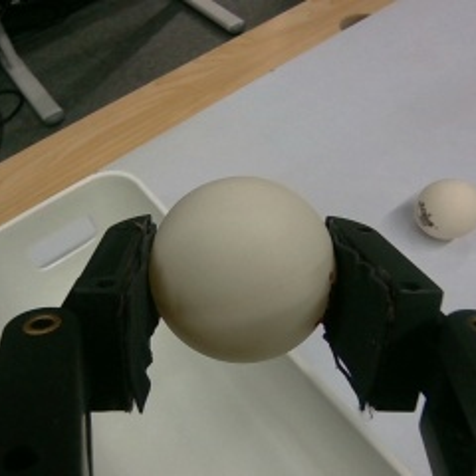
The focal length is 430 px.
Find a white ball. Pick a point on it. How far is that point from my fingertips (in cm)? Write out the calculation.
Where the fingertips would meet: pixel (237, 263), depth ≈ 11.2 cm
White ball: pixel (242, 262), depth ≈ 8.5 cm
Forward = object depth − fingertip depth = 8.5 − 11.2 = -2.7 cm
Right of the fingertips ≈ -0.1 cm
Down from the fingertips ≈ -0.2 cm
Distance = √(forward² + right² + down²) = √((-2.7)² + (-0.1)² + (-0.2)²) = 2.7 cm
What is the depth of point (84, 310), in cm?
7.4
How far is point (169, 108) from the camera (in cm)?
43.4
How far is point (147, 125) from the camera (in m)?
0.422
